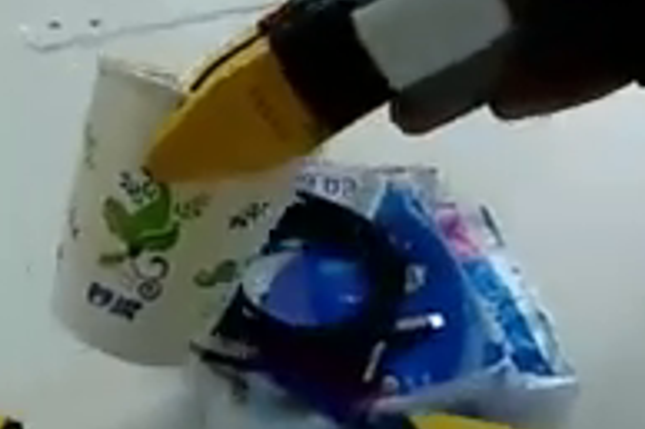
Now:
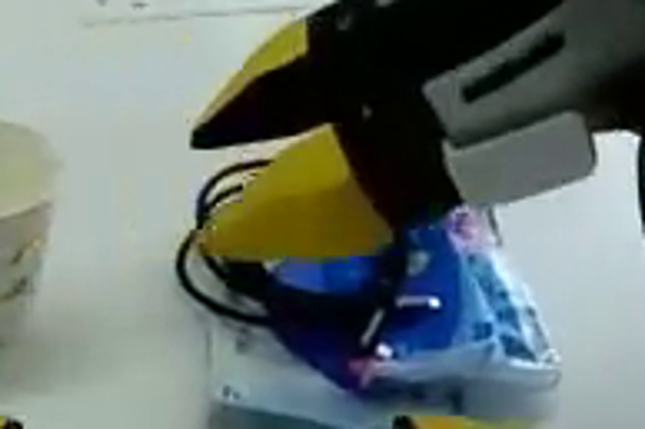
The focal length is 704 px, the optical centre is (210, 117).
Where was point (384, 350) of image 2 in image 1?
[389, 384]
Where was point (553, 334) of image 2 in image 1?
[565, 344]
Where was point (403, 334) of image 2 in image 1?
[407, 361]
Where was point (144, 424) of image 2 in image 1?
out of view
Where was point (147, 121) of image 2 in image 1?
hidden
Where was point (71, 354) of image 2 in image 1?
[57, 419]
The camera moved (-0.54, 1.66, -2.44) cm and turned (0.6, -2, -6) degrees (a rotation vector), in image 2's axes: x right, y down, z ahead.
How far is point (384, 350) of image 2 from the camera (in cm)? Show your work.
Match in image 1: (389, 384)
Lens distortion: too large to triangulate
Estimated depth ≈ 28.2 cm
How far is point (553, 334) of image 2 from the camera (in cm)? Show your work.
Match in image 1: (565, 344)
Lens distortion: too large to triangulate
Estimated depth ≈ 32.9 cm
